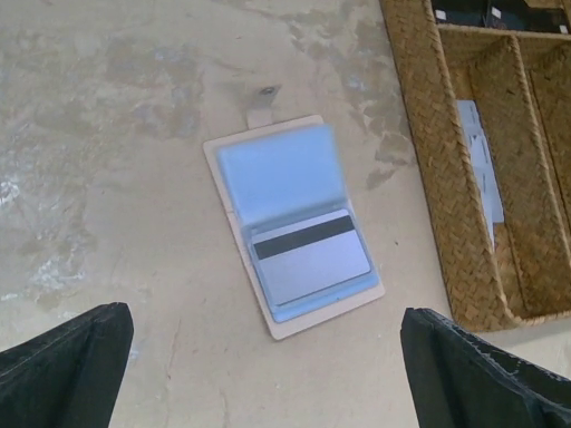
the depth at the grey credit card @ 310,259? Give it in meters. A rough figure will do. Approx. 0.37 m.
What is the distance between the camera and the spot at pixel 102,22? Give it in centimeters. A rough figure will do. Approx. 37 cm.
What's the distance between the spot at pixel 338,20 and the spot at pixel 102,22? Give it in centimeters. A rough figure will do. Approx. 21 cm.
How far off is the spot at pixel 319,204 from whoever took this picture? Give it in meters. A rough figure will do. Approx. 0.39 m.
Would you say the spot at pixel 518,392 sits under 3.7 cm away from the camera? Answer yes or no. No.
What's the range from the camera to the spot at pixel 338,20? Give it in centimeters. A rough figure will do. Approx. 45 cm.
